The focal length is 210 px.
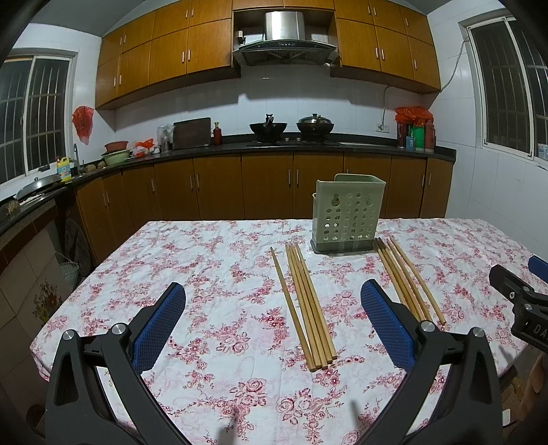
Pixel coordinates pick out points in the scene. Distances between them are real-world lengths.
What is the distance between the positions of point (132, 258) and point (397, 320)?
480 mm

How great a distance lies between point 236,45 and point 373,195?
1939 millimetres

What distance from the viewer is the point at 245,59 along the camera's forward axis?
147.8 cm

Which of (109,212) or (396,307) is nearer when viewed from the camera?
(396,307)

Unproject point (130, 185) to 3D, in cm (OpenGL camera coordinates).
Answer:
(-130.2, 33.8, -159.2)

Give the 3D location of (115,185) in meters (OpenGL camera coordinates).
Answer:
(-1.398, 0.326, -1.477)

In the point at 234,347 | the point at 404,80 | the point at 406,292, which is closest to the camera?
the point at 234,347

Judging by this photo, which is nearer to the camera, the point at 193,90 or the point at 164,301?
the point at 164,301

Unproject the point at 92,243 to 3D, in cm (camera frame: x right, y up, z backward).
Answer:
(-141.9, -16.4, -120.6)

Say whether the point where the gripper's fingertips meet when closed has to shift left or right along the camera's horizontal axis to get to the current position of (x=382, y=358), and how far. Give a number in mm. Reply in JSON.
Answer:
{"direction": "right", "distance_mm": 126}

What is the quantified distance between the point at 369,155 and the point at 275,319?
61.06 inches

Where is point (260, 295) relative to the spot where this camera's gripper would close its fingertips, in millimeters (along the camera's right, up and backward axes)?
(-20, -75, -173)

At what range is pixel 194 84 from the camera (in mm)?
1727

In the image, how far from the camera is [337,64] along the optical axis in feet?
4.661

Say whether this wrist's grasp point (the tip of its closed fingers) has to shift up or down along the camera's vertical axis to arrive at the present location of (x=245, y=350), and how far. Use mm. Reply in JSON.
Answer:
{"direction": "down", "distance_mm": 114}

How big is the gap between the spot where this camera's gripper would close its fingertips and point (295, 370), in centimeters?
13.8

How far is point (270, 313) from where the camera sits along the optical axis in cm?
27.1

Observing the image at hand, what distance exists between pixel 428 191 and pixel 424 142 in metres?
0.580

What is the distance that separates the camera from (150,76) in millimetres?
1376

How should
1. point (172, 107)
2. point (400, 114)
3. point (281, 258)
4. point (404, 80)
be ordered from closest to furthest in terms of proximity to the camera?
1. point (281, 258)
2. point (404, 80)
3. point (400, 114)
4. point (172, 107)

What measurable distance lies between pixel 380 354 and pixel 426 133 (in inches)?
90.42

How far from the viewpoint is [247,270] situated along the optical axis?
0.361 m

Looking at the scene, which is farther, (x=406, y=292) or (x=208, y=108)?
(x=208, y=108)

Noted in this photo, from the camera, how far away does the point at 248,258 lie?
15.62 inches

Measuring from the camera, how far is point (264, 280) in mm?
339

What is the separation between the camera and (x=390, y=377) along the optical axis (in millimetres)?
158

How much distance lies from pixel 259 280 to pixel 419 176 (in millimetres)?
1803
